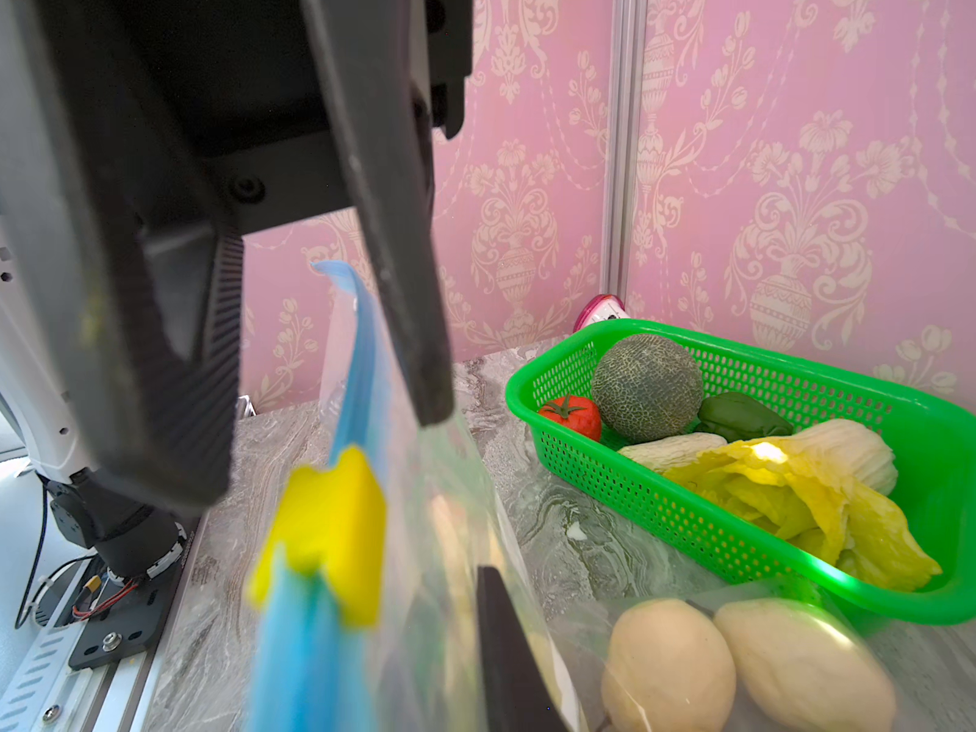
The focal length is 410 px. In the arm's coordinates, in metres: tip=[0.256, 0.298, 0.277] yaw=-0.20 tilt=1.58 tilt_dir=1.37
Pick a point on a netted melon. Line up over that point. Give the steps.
Netted melon: pixel (645, 386)
Where the gripper would land: below the picture
Offset right in the picture ≈ 0.184 m
Offset up in the picture ≈ 0.324 m
Picture right, in the arm's axes = (cos(yaw), sin(yaw)) = (cos(-0.20), sin(-0.20)) = (0.980, -0.199)
Picture up, in the arm's axes = (-sin(yaw), cos(yaw)) = (0.199, 0.980)
Move = offset right · picture right + offset up · picture up = 0.184 · (0.980, -0.199) + 0.324 · (0.199, 0.980) = (0.245, 0.281) m
Goal = tip + move = (0.256, 0.298) + (0.245, 0.281) = (0.501, 0.579) m
Distance to move = √(0.245² + 0.281²) = 0.373 m
Lined up before moving (within 0.02 m)? 0.373 ≥ 0.02, so no
